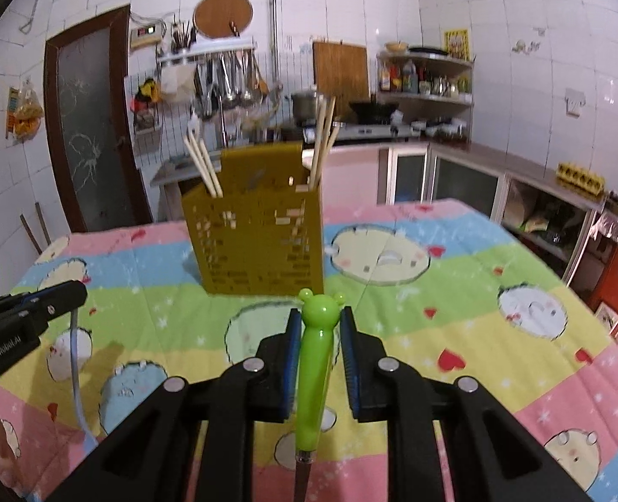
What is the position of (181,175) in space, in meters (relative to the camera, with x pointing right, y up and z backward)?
(-0.522, 0.304, -0.955)

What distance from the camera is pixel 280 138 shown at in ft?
4.717

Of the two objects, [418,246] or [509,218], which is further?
[509,218]

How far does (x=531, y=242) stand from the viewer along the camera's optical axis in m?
1.034

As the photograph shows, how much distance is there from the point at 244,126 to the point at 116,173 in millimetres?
878

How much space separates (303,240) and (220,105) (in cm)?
136.0

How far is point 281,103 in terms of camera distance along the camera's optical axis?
147.2 cm

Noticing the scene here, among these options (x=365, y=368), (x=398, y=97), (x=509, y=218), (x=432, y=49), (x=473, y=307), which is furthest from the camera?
(x=398, y=97)

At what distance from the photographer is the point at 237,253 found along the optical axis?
0.286m

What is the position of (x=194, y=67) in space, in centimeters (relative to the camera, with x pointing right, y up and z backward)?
(-64.6, 100.6, -109.4)

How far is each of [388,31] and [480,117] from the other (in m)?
0.990

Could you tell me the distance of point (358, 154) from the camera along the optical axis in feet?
4.335

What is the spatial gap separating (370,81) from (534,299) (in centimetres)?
194.7

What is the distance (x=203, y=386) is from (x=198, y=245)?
0.793 ft

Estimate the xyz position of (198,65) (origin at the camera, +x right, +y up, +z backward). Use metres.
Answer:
(-0.641, 1.043, -1.125)

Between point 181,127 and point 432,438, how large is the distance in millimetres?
1700

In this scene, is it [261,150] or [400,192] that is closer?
[261,150]

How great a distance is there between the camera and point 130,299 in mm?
307

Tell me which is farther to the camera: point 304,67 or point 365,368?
point 304,67

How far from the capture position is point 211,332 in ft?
0.847

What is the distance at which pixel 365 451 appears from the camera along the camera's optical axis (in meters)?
0.148

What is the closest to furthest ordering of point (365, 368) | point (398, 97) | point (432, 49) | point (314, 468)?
point (365, 368) < point (314, 468) < point (432, 49) < point (398, 97)

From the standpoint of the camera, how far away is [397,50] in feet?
4.666
